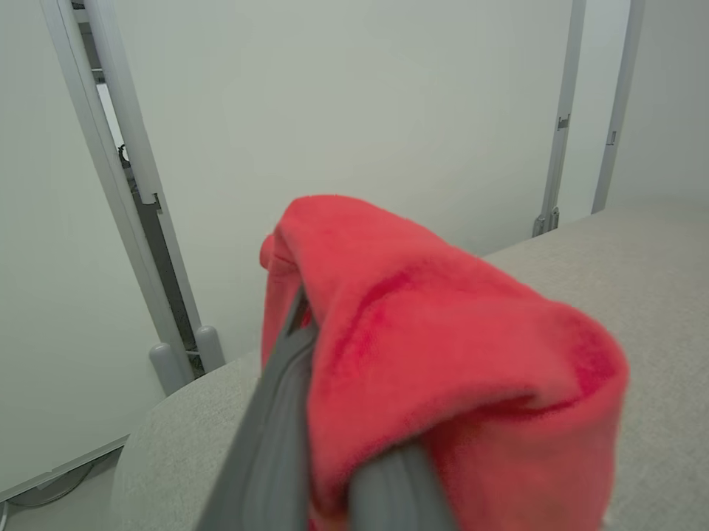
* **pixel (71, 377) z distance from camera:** 54.3 centimeters.
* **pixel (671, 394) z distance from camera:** 30.2 centimeters.
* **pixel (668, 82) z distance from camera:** 78.1 centimeters.
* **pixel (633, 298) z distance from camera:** 42.5 centimeters.
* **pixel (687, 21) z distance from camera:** 71.1 centimeters.
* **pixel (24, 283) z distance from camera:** 46.3 centimeters.
